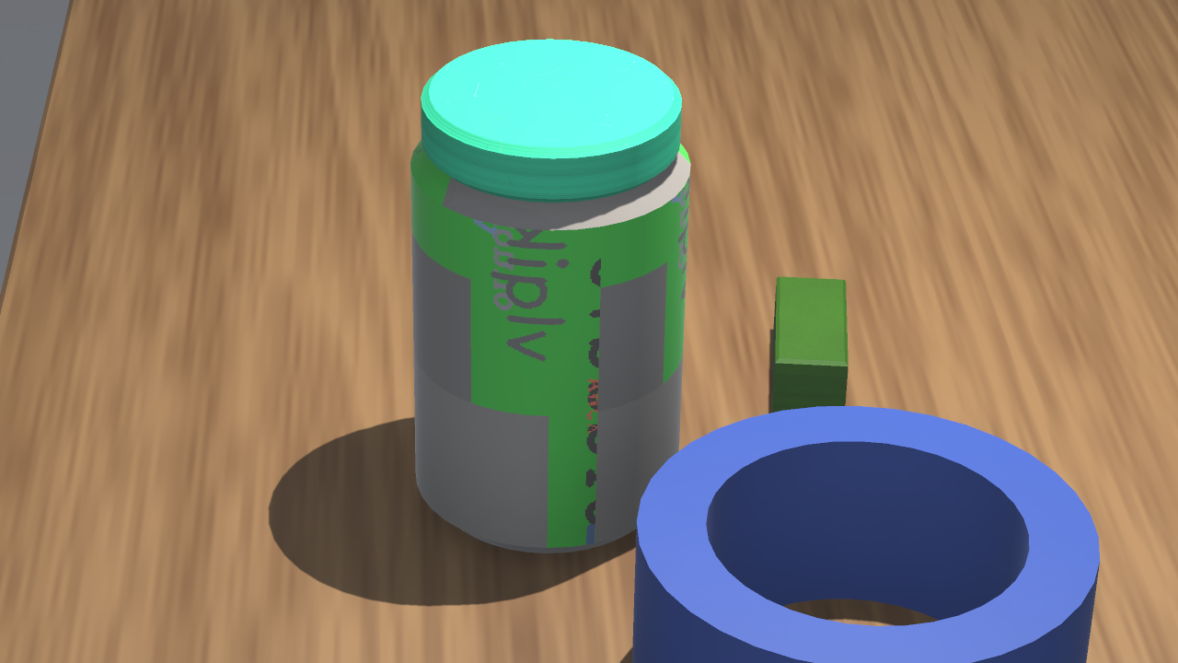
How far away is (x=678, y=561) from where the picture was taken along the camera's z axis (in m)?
0.657

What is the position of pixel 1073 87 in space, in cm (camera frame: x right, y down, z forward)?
(16.8, -8.5, 98.7)

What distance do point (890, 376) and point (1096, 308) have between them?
0.077 meters

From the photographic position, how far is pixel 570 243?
2.257ft

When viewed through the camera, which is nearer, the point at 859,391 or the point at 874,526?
the point at 874,526

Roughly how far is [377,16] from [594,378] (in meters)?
0.351

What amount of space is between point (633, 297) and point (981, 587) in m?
0.112

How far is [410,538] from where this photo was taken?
747 mm

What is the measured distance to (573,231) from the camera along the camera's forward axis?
0.686 meters

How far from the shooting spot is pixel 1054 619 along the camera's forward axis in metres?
0.640

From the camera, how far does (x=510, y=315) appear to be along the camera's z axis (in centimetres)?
69.9

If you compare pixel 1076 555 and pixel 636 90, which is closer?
pixel 1076 555

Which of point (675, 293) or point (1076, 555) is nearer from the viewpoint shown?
point (1076, 555)

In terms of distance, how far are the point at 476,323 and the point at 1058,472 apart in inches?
7.01

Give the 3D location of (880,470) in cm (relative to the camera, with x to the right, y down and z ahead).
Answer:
(7.2, 3.4, 70.6)

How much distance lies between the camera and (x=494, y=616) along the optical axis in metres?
0.718

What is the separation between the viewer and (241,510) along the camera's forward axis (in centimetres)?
75.6

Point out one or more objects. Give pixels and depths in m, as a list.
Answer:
- jar [548,291]: 0.694 m
